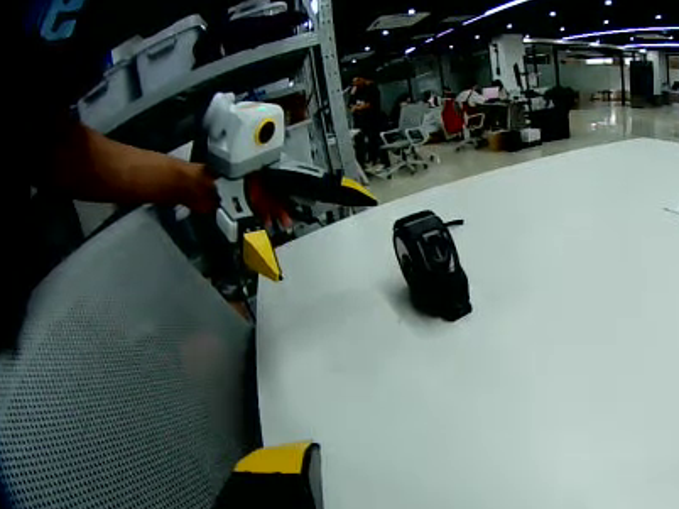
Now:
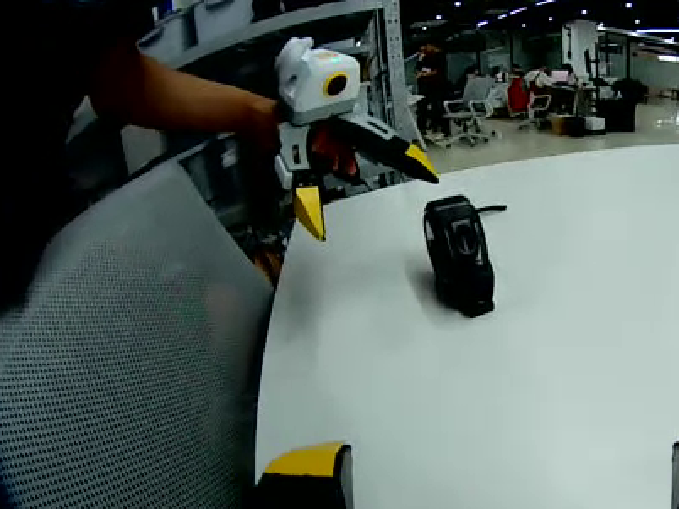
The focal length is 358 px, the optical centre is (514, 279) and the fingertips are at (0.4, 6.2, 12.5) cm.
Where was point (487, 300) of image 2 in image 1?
[465, 303]
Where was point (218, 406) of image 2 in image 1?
[219, 446]
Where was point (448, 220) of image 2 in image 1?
[419, 233]
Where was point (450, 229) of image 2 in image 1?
[422, 240]
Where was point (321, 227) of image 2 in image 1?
[277, 268]
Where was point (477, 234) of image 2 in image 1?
[447, 242]
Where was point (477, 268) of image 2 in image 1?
[450, 274]
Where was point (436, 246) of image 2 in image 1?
[409, 259]
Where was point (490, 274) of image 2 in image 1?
[464, 279]
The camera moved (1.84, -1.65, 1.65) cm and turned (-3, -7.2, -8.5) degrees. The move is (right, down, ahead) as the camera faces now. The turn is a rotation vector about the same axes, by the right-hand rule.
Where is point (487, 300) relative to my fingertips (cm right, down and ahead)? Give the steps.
Match in image 1: (465, 303)
Lens distortion: small
Without the rotation = (465, 303) rotated by (3, 7.2, 8.5) degrees = (509, 280)
Shift in x = 509 - 487 = 22 px
Pixels from centre = 509 - 514 = -5 px
Depth = (focal length × move right - pixels from centre × move ahead) / shift = (358 × 1.84 - (-5) × 1.65) / 22 = (658.72 - (-8.25)) / 22 = 666.97 / 22 = 30.3 cm
Right of the camera = (x - centre x) × depth / focal length = (487 - 514) × 30.3 / 358 = -2.3 cm
Down from the camera = (y - centre y) × depth / focal length = (300 - 279) × 30.3 / 358 = 1.8 cm
Offset = (right, down, depth) - fingertips = (-2.3, 1.8, 30.3) - (0.4, 6.2, 12.5) = (-2.7, -4.4, 17.8) cm
Is that point where the fingertips would close? no
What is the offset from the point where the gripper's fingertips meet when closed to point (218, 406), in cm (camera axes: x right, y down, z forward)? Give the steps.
Match in image 1: (219, 446)
Lens distortion: too large to triangulate
Depth ≈ 20.1 cm
Right of the camera ≈ -23.9 cm
Down from the camera ≈ 10.3 cm
Offset = (right, down, depth) - fingertips = (-23.9, 10.3, 20.1) - (0.4, 6.2, 12.5) = (-24.3, 4.1, 7.6) cm
Is that point where the fingertips would close? no
